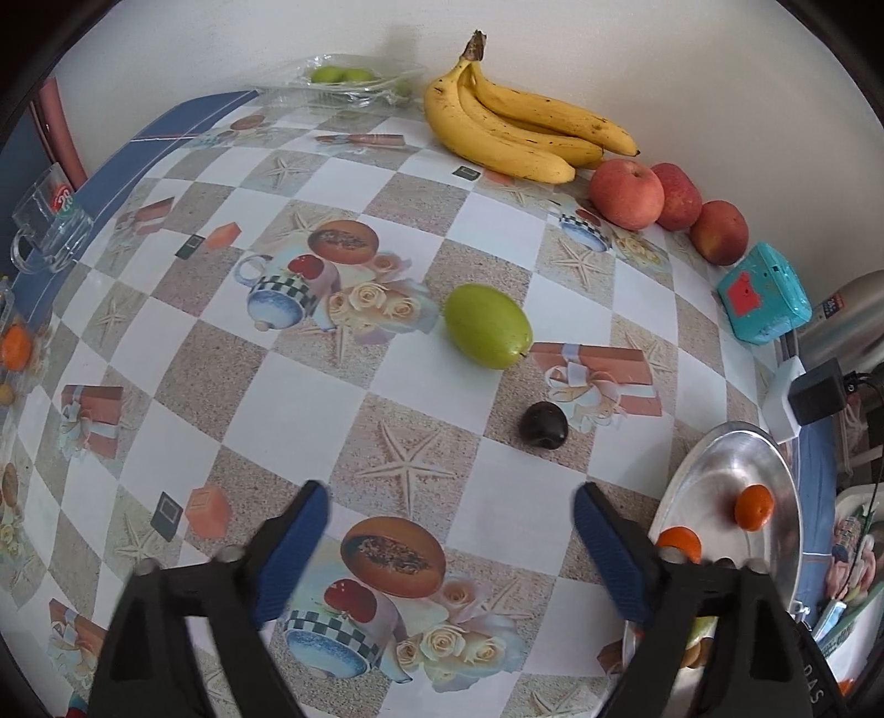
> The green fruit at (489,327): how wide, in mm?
Approx. 51 millimetres.
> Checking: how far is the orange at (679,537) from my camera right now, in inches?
Approx. 5.7 inches.
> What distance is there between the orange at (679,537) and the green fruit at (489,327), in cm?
Approx. 15.9 centimetres.
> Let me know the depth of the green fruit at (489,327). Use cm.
Approx. 16.7 centimetres.
